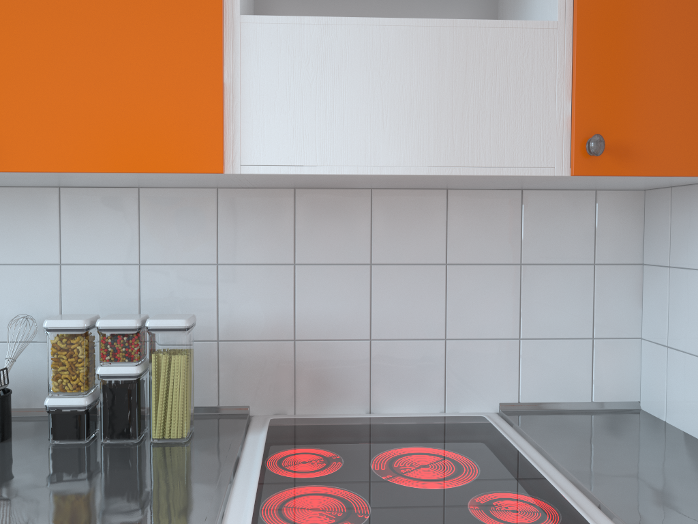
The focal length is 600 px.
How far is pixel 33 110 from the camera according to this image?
1.08 meters

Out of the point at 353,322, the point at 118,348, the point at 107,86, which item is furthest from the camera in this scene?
the point at 353,322

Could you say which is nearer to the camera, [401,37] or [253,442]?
[401,37]

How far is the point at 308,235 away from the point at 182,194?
318 mm

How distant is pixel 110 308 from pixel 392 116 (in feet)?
2.70

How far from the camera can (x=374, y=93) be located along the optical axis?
1.12 metres

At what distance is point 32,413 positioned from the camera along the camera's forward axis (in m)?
1.45

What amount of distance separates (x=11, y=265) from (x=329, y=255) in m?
0.76

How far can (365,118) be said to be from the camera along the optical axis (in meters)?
1.12

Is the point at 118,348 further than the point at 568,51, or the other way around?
the point at 118,348

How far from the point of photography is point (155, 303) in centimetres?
146

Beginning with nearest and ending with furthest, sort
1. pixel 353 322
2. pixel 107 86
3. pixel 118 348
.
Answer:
1. pixel 107 86
2. pixel 118 348
3. pixel 353 322

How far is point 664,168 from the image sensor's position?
114 centimetres

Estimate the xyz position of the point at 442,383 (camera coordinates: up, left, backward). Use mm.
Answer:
(-319, -278, -1501)

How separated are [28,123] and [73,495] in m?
0.65

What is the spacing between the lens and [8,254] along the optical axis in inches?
56.7

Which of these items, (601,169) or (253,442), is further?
(253,442)

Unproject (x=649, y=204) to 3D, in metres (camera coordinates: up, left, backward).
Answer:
(0.12, -0.78, -1.48)

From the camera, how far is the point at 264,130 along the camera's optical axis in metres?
1.11

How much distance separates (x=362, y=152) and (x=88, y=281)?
765 mm

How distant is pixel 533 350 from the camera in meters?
1.51

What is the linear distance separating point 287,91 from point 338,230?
45 cm

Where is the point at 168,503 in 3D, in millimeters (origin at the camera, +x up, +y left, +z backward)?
(-405, 265, -987)
